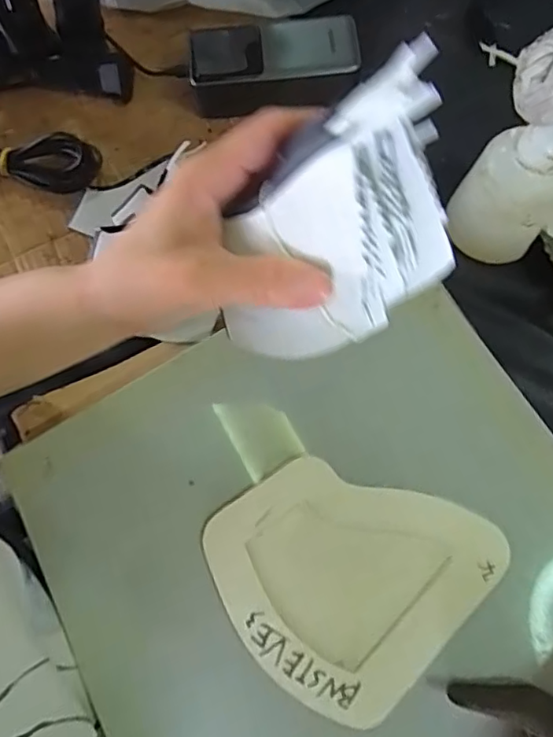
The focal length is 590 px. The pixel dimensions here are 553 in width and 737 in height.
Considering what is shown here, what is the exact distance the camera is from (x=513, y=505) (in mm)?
363

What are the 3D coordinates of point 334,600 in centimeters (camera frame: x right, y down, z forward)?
(3.0, 11.7, 35.0)

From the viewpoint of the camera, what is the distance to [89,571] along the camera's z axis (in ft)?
1.16

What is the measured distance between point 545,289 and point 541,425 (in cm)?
11.4

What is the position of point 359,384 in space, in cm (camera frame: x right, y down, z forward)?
(5.1, 0.5, 38.0)

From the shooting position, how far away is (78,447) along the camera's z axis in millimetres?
363

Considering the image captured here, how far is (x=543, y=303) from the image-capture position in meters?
0.42

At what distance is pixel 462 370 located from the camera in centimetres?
37.4

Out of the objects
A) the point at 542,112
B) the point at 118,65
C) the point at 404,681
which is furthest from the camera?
the point at 118,65

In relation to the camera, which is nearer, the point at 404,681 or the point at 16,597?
the point at 16,597

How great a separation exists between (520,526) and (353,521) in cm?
9.3

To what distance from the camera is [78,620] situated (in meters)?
0.35

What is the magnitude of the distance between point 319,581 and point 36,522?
0.16 m

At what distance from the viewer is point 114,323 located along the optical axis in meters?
0.27

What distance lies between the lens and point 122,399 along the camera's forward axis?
0.37 metres

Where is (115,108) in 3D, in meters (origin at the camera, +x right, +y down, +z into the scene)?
(-0.136, -0.219, 0.457)

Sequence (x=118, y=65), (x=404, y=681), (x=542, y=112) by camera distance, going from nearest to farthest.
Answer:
(x=542, y=112) < (x=404, y=681) < (x=118, y=65)

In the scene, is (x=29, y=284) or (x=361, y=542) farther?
(x=361, y=542)

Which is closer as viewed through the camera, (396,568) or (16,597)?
(16,597)

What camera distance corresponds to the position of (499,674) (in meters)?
0.34

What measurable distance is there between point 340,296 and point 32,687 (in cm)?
20.4

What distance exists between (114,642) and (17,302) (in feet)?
0.63

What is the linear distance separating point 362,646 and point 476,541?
0.08 m
